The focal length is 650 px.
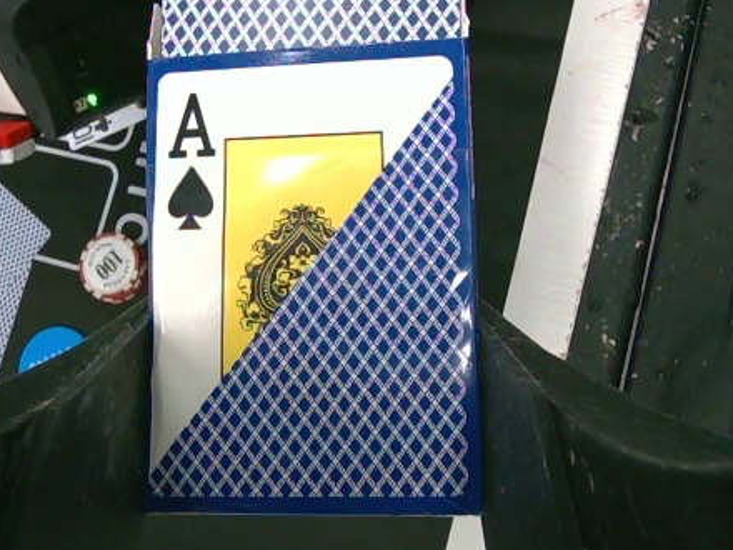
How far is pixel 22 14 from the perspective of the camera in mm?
186

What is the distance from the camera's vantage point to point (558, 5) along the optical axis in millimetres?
369

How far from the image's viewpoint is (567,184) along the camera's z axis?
14.13 inches

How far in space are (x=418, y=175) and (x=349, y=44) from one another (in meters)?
0.03

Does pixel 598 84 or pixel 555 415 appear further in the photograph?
pixel 598 84

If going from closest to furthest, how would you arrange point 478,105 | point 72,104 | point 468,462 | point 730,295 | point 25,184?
point 468,462 < point 72,104 < point 730,295 < point 478,105 < point 25,184

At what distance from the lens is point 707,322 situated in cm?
34.1

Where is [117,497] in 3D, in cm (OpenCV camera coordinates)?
(-2.5, 2.2, 6.6)

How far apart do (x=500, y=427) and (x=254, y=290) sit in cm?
5.8

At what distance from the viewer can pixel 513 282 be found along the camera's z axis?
0.36 m

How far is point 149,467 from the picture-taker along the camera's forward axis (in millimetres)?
76

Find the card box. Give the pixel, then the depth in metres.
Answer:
[309, 327], 0.123 metres

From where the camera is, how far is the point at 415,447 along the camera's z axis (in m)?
0.08

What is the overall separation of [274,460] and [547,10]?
1.090 feet

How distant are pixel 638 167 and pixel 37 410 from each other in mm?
343

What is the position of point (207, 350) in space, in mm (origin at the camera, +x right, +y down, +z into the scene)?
(-27, 13, 112)

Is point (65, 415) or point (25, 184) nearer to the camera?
point (65, 415)

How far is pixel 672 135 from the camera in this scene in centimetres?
35.4
